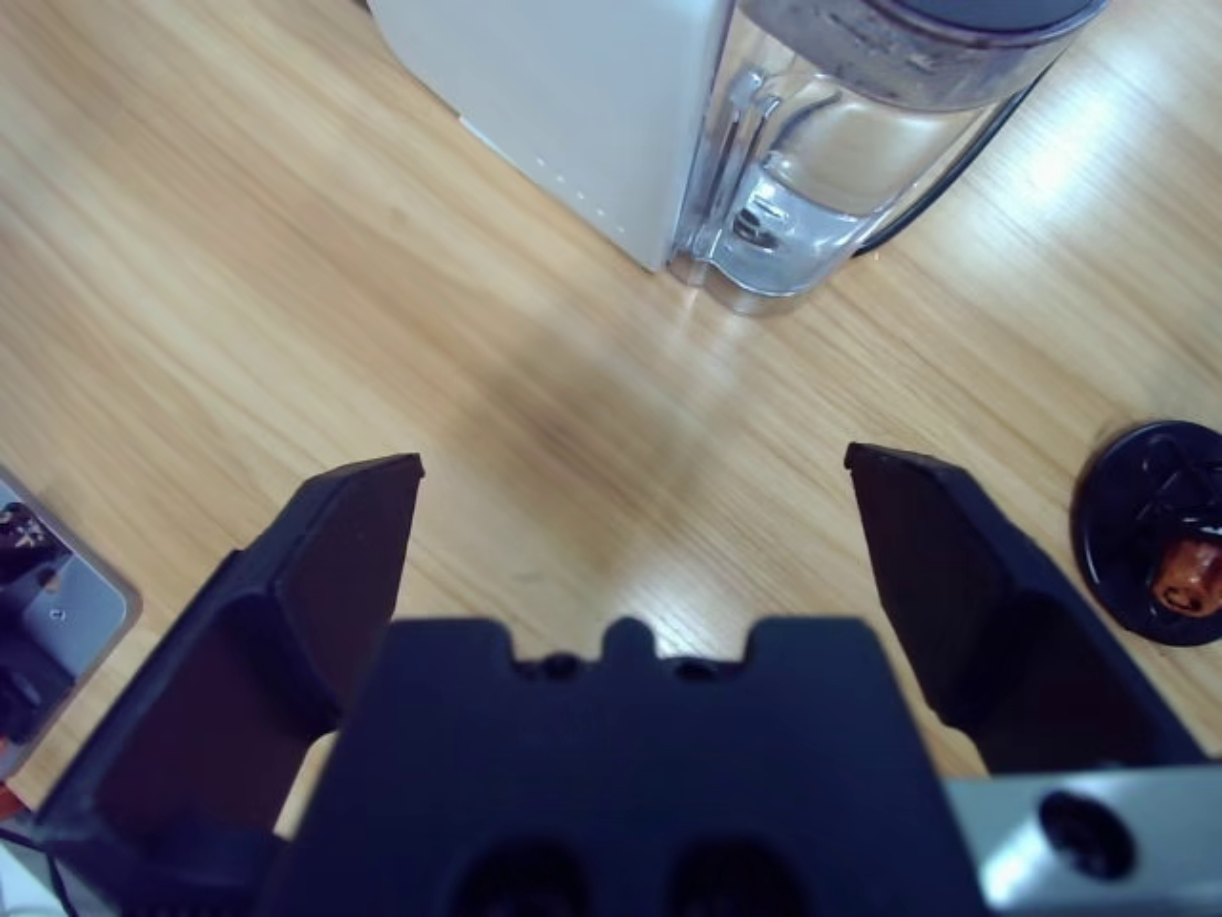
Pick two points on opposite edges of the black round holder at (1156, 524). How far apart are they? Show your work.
Physical size ≈ 10.2 cm
Edge pixels: (1146, 425), (1146, 637)
Size in pixels = 637 - 425 = 212 px
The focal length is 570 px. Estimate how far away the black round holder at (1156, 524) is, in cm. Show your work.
Depth = focal length × physical size / size in pixels = 570 × 10.2 / 212 = 27.4 cm
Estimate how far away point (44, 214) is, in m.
0.268
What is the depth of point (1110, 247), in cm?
28.9
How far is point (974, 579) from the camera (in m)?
0.080
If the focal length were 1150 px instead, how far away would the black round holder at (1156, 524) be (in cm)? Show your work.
Depth = focal length × physical size / size in pixels = 1150 × 10.2 / 212 = 55.3 cm
